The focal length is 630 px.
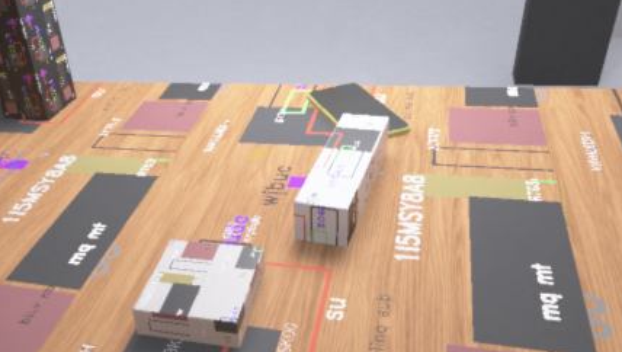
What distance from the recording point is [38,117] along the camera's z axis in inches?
30.91

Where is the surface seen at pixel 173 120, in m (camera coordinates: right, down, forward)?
(-0.170, -0.071, 0.774)

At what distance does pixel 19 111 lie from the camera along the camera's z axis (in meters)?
0.79

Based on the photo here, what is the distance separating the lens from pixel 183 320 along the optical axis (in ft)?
1.43

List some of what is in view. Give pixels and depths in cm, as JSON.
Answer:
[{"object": "box", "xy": [201, 293], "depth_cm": 45.6}]

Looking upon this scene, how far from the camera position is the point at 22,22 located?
2.366 feet

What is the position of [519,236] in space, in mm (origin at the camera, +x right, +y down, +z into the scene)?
(169, 51, 557)

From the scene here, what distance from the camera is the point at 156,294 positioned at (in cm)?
45.4

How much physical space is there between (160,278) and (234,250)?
65 mm

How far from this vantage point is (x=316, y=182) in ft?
1.84

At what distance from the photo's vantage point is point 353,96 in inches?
31.12

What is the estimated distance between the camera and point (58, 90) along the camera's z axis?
0.80 metres
